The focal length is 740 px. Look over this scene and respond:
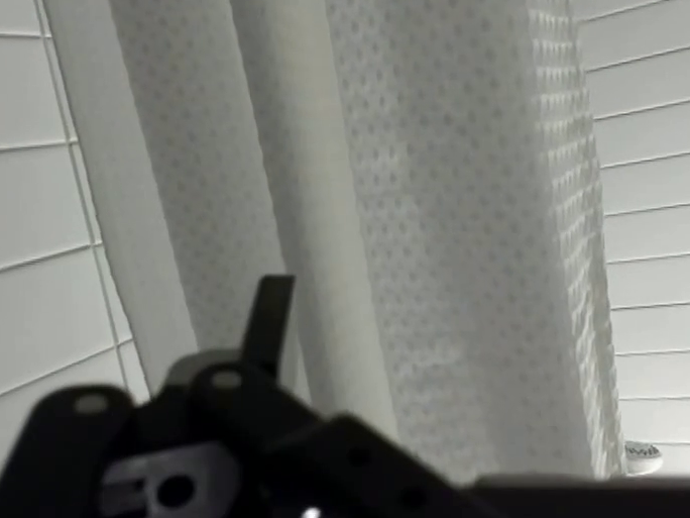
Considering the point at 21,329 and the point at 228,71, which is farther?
the point at 21,329

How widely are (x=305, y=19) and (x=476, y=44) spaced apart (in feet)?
0.24

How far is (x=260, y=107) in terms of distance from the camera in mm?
282

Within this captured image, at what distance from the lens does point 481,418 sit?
27.7cm

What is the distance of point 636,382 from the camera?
1.24 meters

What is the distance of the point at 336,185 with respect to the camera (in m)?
0.29

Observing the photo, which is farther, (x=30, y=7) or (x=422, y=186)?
(x=30, y=7)

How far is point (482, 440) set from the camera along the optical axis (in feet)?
0.92

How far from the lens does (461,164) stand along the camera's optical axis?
247mm

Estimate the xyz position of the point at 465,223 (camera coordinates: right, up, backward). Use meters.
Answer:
(0.041, 0.012, -0.253)

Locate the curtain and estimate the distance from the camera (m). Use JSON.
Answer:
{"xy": [443, 193], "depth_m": 0.256}

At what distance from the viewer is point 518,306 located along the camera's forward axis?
0.25 meters

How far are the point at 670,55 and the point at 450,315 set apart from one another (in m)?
0.97

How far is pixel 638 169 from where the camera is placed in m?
1.14

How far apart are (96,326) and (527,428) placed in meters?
0.37

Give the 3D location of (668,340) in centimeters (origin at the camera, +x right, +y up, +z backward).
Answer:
(52.3, -13.2, -118.9)

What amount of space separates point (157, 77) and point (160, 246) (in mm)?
73

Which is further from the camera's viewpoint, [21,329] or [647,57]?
[647,57]
